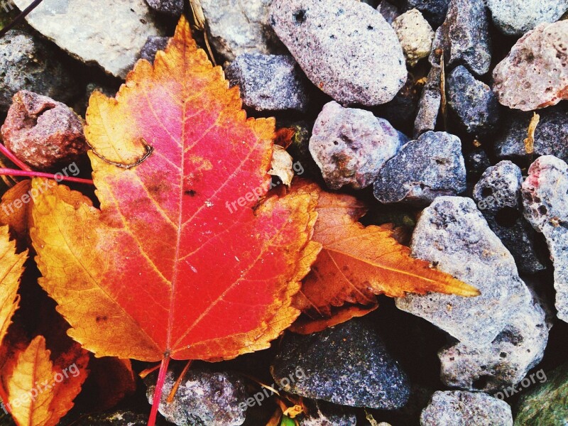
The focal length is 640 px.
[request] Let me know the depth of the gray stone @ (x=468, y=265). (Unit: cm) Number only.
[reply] 13.2
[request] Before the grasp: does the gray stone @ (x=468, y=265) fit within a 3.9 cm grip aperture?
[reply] yes
